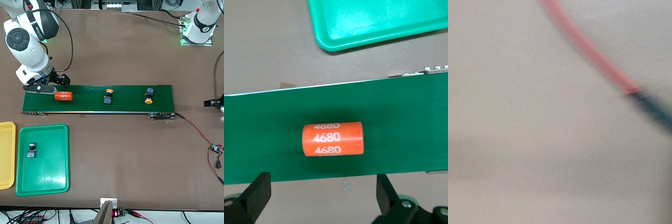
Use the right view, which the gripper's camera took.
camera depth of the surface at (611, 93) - 282 millimeters
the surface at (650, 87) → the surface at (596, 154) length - 55 millimeters
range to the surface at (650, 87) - 286 millimeters
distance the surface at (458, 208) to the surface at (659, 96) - 148 millimeters
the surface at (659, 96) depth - 290 millimeters
